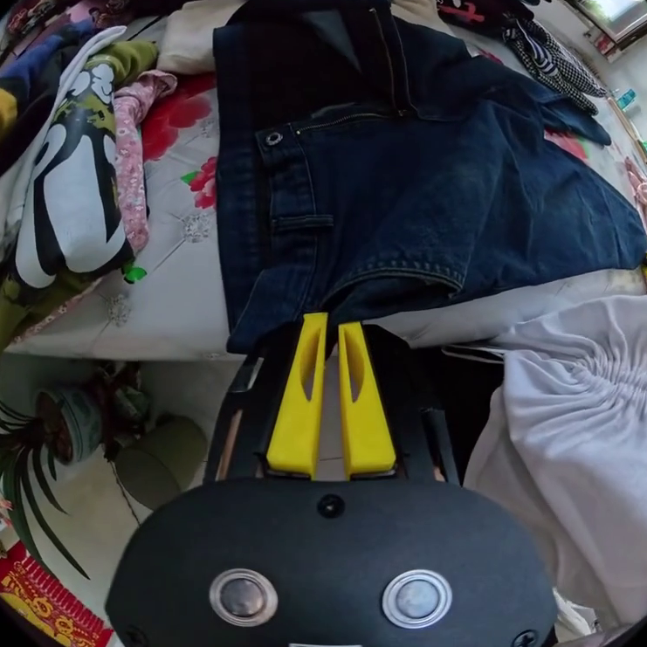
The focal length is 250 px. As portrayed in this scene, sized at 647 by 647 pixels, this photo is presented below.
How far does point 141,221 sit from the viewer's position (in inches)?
6.97

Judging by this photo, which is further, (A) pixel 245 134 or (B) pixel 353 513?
(A) pixel 245 134

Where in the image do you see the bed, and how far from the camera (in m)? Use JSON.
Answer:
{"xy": [176, 264], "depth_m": 0.196}

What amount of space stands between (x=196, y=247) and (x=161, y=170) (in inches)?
4.36

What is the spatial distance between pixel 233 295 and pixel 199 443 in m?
0.905

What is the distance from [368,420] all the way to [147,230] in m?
0.242

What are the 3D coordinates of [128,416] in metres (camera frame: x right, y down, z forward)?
(-0.783, 0.376, 0.768)

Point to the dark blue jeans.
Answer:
[403, 177]

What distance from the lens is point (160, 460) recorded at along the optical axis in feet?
1.982

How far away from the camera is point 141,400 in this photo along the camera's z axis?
0.842m

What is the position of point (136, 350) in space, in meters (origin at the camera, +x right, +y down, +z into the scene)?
(-0.190, 0.028, 0.208)

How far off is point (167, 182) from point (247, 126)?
10.0 centimetres

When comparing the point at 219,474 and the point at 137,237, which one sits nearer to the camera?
the point at 219,474

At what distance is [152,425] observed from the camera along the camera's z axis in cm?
89.0

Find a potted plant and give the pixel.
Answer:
(45,430)

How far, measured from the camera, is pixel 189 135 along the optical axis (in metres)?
0.201

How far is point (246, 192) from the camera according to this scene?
0.195 meters

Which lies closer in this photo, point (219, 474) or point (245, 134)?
point (219, 474)

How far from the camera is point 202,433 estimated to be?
898 millimetres

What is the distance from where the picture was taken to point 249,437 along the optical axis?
0.068 meters
